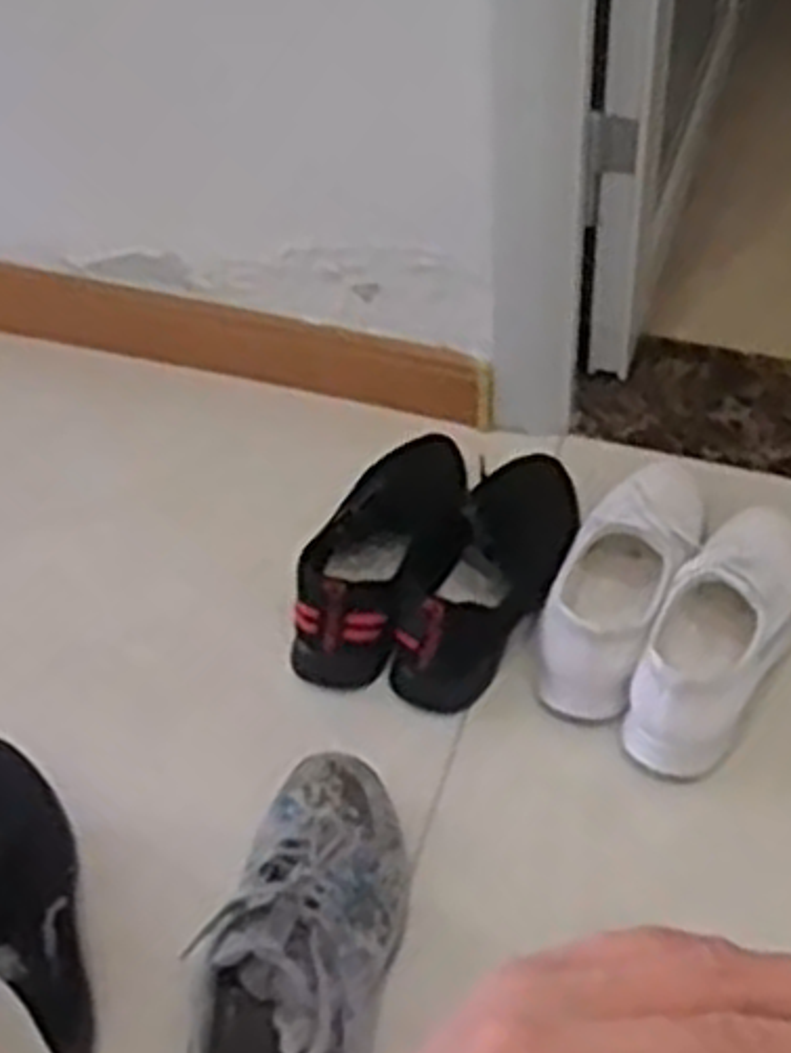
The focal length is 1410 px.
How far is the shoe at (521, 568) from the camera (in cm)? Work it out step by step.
Opposite edges: (558, 459), (411, 705)
True size across the view ~ 22.3 cm
Size in the image = sqrt((558 - 411)**2 + (705 - 459)**2) = 287 px
Depth = focal length * true size / size in the image = 1410 * 22.3 / 287 = 109.6 cm
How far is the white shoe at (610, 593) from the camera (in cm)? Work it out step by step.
Opposite edges: (676, 463), (558, 716)
True size across the view ~ 21.4 cm
Size in the image = sqrt((676 - 558)**2 + (716 - 463)**2) = 279 px
Depth = focal length * true size / size in the image = 1410 * 21.4 / 279 = 108.2 cm
